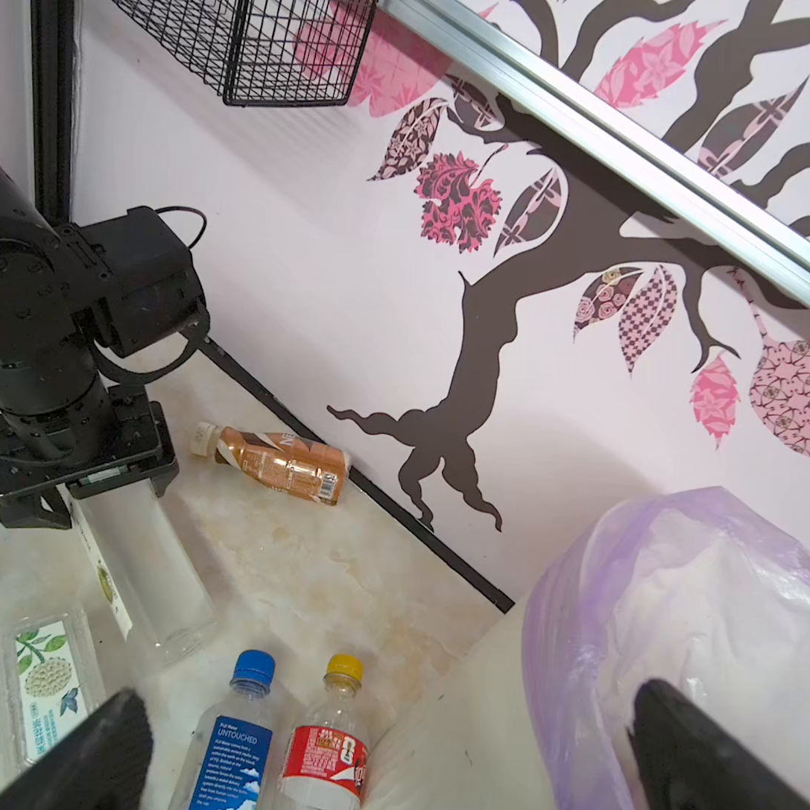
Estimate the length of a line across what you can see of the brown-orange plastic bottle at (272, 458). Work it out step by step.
Real size ≈ 16.1 cm
Edges: (194, 433), (344, 481)
Size in the image = sqrt((344 - 194)^2 + (481 - 433)^2) = 157 px
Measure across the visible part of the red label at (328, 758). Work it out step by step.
Real size ≈ 5.5 cm
Edges: (291, 747), (365, 769)
Size in the image = sqrt((365 - 291)^2 + (769 - 747)^2) = 77 px
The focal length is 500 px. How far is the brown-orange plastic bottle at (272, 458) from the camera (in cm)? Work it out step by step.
Distance = focal length * real size / size in the image = 500 * 16.1 / 157 = 51.3 cm
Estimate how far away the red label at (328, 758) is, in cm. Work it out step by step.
Distance = focal length * real size / size in the image = 500 * 5.5 / 77 = 35.7 cm
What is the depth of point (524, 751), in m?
0.204
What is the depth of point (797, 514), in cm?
45.4
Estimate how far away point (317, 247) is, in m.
0.554
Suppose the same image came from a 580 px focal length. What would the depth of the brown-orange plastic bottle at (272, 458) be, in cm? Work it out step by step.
Distance = focal length * real size / size in the image = 580 * 16.1 / 157 = 59.5 cm
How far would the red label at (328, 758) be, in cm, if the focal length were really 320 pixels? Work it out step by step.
Distance = focal length * real size / size in the image = 320 * 5.5 / 77 = 22.9 cm
